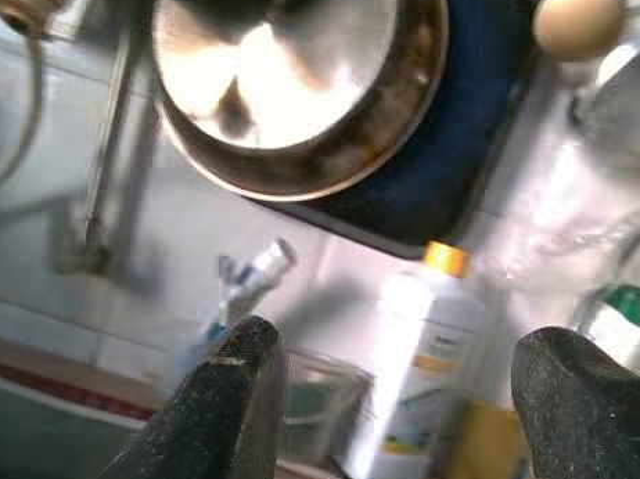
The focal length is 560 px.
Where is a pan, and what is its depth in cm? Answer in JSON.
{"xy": [298, 74], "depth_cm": 46.5}
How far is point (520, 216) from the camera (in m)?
0.575
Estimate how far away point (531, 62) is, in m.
0.513
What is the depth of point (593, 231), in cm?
56.1
